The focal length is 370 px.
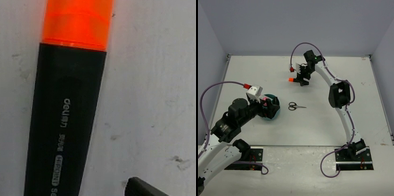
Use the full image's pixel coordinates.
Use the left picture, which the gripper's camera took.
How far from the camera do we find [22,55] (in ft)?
0.516

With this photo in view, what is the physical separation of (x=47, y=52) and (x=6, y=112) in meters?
0.034

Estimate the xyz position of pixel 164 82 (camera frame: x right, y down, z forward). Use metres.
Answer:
(0.029, -0.007, 0.175)

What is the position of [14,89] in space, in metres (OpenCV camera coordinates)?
(-0.036, -0.004, 0.158)

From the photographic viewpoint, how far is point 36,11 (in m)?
0.157

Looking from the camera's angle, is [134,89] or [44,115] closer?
[44,115]

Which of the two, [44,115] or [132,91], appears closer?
[44,115]

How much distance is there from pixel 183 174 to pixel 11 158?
8.2cm

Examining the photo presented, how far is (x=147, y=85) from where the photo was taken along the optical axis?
0.567 ft

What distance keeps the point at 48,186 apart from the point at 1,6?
7.8cm

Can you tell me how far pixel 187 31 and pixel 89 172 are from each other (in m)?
0.077

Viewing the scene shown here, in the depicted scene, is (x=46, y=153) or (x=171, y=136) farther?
(x=171, y=136)

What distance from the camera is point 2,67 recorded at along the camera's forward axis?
0.156m

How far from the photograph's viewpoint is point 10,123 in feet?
0.524

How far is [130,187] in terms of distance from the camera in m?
0.143

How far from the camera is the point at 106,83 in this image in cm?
16.8

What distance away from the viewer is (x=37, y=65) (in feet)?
0.497

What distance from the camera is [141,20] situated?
168mm

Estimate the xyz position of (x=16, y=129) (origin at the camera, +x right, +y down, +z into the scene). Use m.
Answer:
(-0.036, 0.014, 0.161)

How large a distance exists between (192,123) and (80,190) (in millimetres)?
61
